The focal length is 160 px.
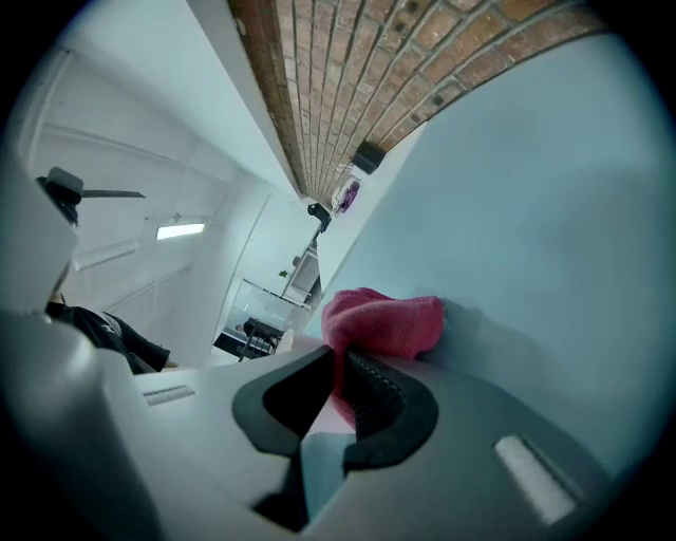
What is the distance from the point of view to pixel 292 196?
3.602 m

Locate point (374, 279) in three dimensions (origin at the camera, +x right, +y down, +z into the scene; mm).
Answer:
(51, 16, 245)

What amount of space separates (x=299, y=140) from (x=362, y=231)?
968 millimetres

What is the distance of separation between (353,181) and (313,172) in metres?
0.939

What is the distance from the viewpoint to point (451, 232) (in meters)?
0.145

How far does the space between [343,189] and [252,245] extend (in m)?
3.643

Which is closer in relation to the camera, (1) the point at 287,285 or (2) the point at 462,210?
(2) the point at 462,210

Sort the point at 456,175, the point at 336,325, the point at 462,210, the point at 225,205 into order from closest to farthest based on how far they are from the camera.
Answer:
the point at 336,325 < the point at 462,210 < the point at 456,175 < the point at 225,205

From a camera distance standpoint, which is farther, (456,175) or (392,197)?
(392,197)

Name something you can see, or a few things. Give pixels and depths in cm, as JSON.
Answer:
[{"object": "cloth", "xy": [380, 320], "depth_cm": 10.4}]

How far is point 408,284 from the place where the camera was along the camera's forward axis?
17.5 centimetres

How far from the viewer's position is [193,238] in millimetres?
2856

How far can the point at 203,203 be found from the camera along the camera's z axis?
2.645 meters

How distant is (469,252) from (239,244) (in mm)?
4438

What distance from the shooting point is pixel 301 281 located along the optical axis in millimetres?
4003

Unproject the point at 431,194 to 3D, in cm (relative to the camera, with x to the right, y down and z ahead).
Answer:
(12.9, -10.7, 20.1)

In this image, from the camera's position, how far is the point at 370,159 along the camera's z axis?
0.577 m

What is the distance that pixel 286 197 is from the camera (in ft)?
11.925
